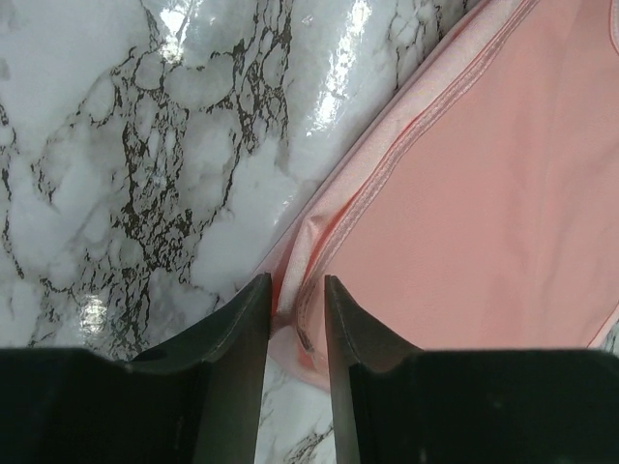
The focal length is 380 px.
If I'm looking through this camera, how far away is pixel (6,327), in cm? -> Around 12.8 cm
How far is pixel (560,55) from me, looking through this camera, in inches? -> Around 7.2 in
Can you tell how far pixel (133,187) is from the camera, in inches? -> Around 5.2 in
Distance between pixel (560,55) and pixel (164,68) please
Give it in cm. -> Around 18.2 cm
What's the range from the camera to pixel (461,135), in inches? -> Around 6.7 in
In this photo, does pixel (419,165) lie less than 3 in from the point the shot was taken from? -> No
